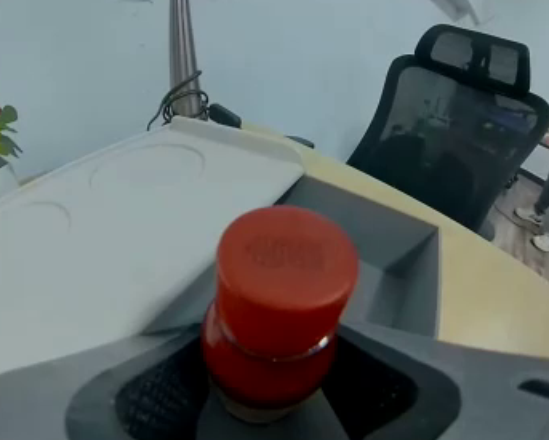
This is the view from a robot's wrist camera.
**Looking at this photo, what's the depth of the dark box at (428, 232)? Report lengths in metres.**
0.157 metres from the camera.

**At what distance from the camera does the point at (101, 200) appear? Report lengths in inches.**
The point at (101, 200) sits about 4.9 inches away.

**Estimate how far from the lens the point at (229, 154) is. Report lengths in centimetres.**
Roughly 17.8 centimetres.

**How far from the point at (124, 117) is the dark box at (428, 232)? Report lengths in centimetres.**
Around 61.0 centimetres, point to point.

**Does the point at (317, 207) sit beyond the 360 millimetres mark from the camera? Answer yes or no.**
No

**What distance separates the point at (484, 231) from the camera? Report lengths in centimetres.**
The depth is 57.0 centimetres.

